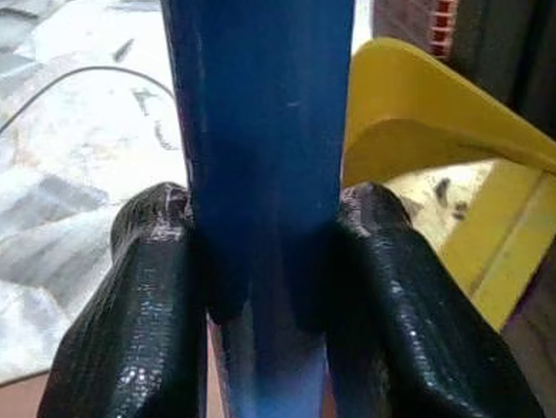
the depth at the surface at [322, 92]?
That's 0.070 metres.
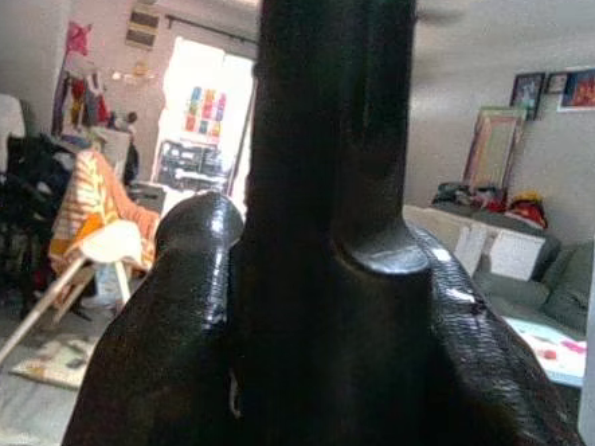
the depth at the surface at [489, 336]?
That's 0.065 metres.
